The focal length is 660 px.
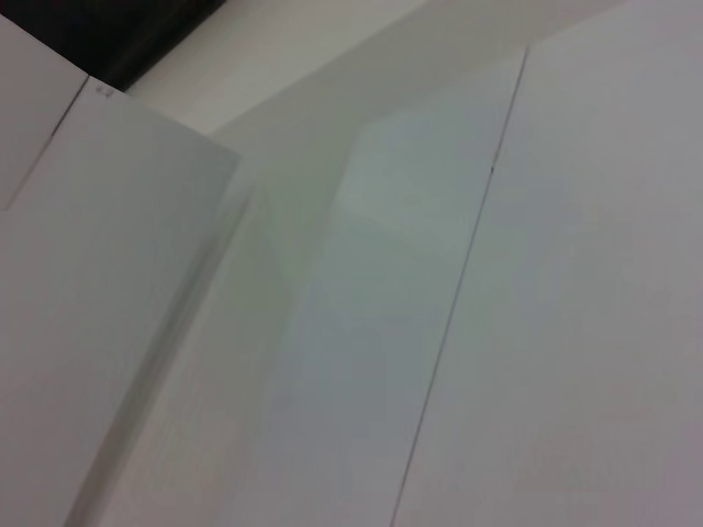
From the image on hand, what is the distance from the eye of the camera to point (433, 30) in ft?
3.433

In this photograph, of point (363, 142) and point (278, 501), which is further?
point (363, 142)

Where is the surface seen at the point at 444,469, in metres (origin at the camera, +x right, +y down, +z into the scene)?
(0.082, 0.197, 0.645)

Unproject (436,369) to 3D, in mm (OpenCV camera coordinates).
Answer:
(83, 111, 709)

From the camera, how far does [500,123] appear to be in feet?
2.688

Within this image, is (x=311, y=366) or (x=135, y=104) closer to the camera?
(x=311, y=366)

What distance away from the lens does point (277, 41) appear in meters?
1.549

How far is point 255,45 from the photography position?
5.402 ft

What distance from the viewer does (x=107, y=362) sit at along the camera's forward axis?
3.622 feet

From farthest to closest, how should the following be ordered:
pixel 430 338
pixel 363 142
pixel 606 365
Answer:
pixel 363 142
pixel 430 338
pixel 606 365

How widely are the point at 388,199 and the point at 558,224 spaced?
0.293m

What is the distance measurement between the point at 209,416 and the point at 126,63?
1.911 m

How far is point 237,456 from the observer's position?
0.894 meters

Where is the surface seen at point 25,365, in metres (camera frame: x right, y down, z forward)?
(-0.515, 0.154, 1.038)

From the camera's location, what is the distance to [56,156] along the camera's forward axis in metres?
1.117

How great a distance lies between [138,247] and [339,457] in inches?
23.48

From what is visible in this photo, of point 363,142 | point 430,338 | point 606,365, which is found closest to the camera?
point 606,365

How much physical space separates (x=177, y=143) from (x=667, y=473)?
100.4 centimetres

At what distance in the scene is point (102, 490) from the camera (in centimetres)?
113.1

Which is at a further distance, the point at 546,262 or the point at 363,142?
the point at 363,142

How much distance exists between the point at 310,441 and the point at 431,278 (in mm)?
245

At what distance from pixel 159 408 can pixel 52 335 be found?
0.681 feet

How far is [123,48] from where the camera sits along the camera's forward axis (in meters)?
2.599
